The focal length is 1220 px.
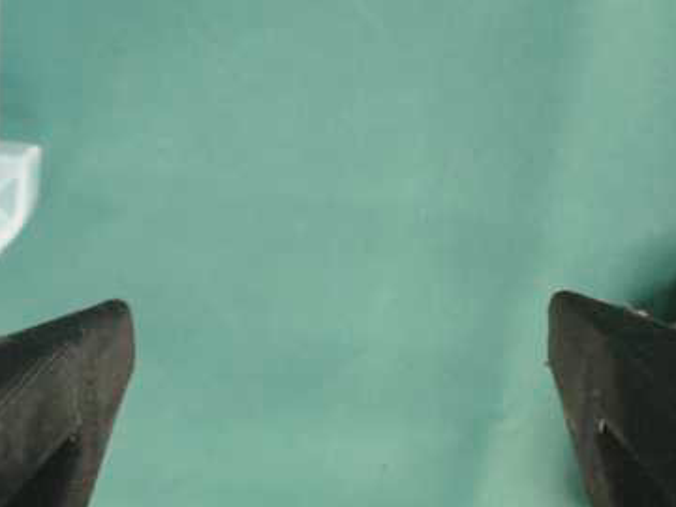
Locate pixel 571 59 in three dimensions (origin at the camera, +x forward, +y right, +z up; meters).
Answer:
(0.358, 0.068, 0.057)

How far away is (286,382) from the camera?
15.81 inches

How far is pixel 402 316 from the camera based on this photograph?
39.1 centimetres

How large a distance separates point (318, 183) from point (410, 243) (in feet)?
0.11

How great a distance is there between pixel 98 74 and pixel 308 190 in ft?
0.24

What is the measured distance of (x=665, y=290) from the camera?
0.38 m

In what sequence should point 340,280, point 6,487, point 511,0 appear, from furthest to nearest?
point 340,280, point 511,0, point 6,487

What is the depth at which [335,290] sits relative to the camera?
389 mm

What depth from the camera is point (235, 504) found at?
0.42 metres

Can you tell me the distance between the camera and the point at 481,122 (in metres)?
0.37

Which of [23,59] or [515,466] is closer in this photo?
[23,59]

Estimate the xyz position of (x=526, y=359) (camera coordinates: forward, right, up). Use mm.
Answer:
(394, 61, -34)

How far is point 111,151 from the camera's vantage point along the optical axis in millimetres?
376

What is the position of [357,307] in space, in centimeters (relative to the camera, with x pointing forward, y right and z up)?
(39.0, 0.6, -1.7)

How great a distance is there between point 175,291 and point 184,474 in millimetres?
68

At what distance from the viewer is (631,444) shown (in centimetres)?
13.1

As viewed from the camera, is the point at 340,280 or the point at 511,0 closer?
the point at 511,0

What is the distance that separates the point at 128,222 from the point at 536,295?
130mm

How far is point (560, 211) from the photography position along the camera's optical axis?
37.5 centimetres

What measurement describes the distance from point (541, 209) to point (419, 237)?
39mm

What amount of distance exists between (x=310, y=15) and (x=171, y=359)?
122 millimetres

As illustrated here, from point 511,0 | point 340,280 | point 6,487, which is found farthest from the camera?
point 340,280

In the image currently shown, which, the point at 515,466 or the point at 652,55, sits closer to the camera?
the point at 652,55
